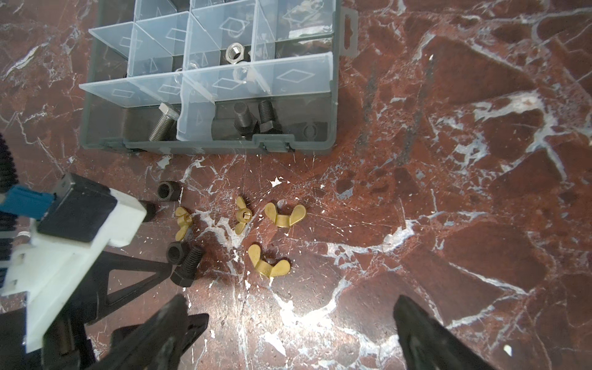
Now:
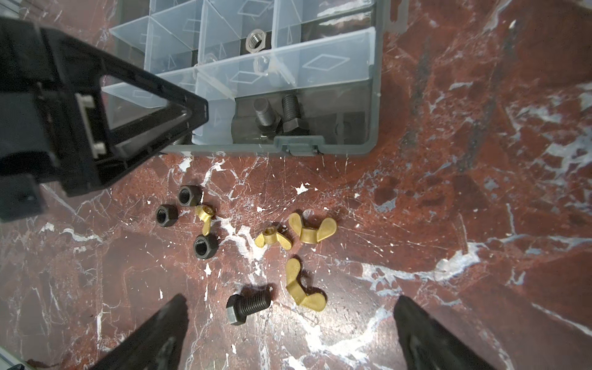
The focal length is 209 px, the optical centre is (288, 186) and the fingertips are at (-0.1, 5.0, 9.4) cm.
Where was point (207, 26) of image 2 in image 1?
[192, 37]
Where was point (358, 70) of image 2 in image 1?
[321, 83]
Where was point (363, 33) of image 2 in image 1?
[323, 56]
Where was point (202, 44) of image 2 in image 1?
[187, 52]
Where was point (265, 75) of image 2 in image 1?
[243, 82]
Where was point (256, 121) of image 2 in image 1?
[235, 122]
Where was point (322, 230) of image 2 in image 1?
[293, 216]
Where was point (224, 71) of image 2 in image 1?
[204, 77]
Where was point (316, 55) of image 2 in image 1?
[288, 70]
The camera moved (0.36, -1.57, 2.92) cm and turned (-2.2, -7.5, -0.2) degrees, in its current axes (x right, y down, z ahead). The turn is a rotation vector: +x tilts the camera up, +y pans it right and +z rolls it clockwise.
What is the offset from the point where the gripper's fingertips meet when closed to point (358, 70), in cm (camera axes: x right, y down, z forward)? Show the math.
Match in image 1: (321, 83)
Lens distortion: small
Corrected for the turn = (321, 83) rotated by (2.2, 7.5, 0.2) degrees = (351, 70)
Parallax in x = 351 − 358 = -7 px, too small to triangulate
Depth by eye ≈ 16.6 cm
Right of the camera ≈ 5.6 cm
Down from the camera ≈ -8.7 cm
Offset = (right, down, depth) − fingertips = (5.6, -8.7, 16.6) − (-0.1, 5.0, 9.4) = (5.7, -13.7, 7.2) cm
Between the fingers? no
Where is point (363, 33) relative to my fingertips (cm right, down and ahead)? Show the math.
Match in image 1: (323, 56)
Lens distortion: small
Corrected for the turn = (323, 56) rotated by (2.2, 7.5, 0.2) degrees = (354, 40)
Parallax in x = 354 − 363 = -9 px, too small to triangulate
Depth by eye ≈ 12.9 cm
Right of the camera ≈ 4.6 cm
Down from the camera ≈ -8.8 cm
Offset = (right, down, depth) − fingertips = (4.6, -8.8, 12.9) − (-0.1, 5.0, 9.4) = (4.7, -13.8, 3.5) cm
Between the fingers? no
